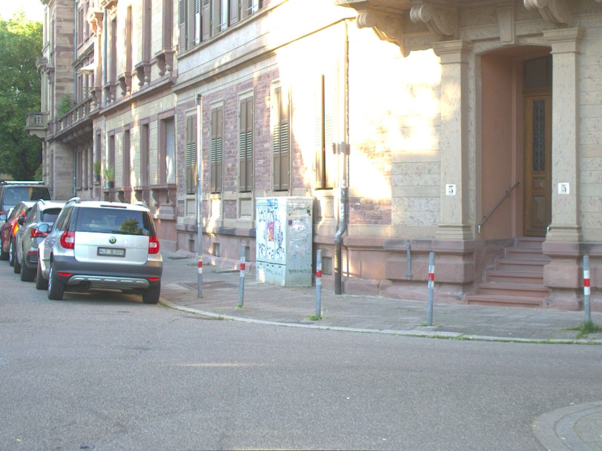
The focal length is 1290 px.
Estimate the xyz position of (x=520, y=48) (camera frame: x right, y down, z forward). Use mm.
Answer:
(3471, -2790, 20446)

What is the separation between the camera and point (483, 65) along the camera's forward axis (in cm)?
1974

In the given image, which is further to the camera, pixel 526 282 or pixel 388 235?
pixel 388 235

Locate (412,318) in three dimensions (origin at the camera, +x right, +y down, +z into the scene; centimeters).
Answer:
(142, 118, 1650)

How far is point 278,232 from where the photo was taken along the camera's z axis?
24.2 meters

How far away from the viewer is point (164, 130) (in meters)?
38.5

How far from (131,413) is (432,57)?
12.9 metres

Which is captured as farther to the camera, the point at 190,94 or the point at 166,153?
the point at 166,153

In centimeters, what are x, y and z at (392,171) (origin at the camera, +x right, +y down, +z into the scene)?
(149, -87, 2100)

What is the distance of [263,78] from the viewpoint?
90.0ft

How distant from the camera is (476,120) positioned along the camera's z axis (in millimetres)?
19688

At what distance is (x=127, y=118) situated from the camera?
4544 centimetres

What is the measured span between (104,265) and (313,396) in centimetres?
1170

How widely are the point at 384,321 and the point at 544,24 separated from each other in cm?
571

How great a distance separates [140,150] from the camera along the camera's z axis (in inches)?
1718

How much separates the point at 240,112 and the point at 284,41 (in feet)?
12.8

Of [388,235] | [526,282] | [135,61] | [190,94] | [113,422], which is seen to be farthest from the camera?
[135,61]

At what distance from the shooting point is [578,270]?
18424mm

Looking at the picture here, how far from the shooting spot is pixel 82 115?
61387mm

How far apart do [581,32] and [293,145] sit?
815cm

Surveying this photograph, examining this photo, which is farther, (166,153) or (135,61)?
(135,61)

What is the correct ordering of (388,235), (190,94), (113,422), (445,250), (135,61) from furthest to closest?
(135,61) > (190,94) > (388,235) > (445,250) > (113,422)

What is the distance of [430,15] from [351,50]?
6.61 ft
